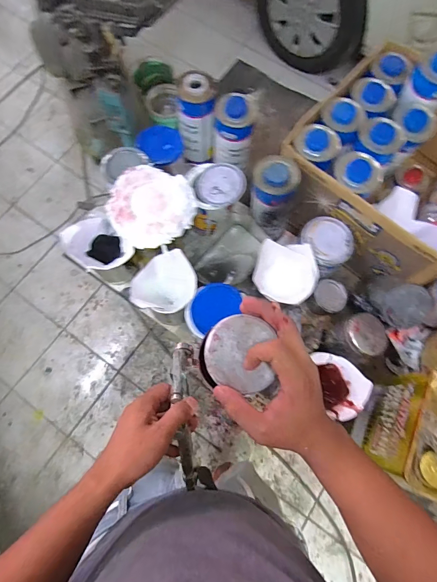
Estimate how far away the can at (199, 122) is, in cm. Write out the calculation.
Opposite edges: (197, 70), (197, 163)
Real size ≈ 21.0 cm
Size in pixels = 163 − 70 = 93 px
Focal length ≈ 330 px
Distance = focal length × real size ÷ size in pixels = 330 × 21.0 ÷ 93 = 74.5 cm
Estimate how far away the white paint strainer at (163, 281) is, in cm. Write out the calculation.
Opposite edges: (130, 282), (197, 282)
Real size ≈ 13.1 cm
Size in pixels = 197 − 130 = 67 px
Distance = focal length × real size ÷ size in pixels = 330 × 13.1 ÷ 67 = 64.5 cm
